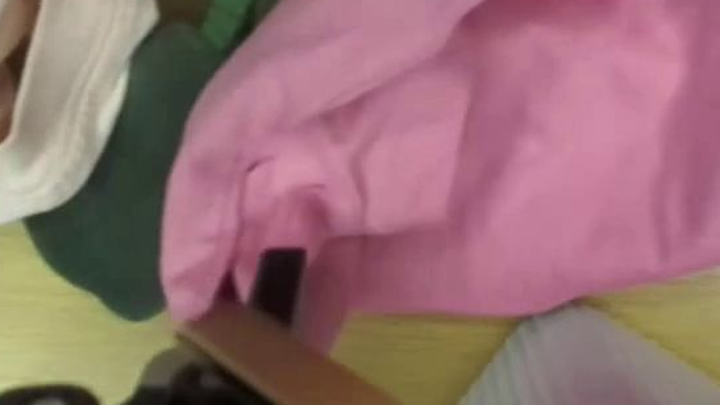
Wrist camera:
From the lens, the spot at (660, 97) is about 26.0 centimetres away.
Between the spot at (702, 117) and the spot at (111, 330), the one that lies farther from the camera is the spot at (111, 330).
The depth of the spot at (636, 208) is 26.5 centimetres.
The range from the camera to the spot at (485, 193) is 25.7 centimetres.
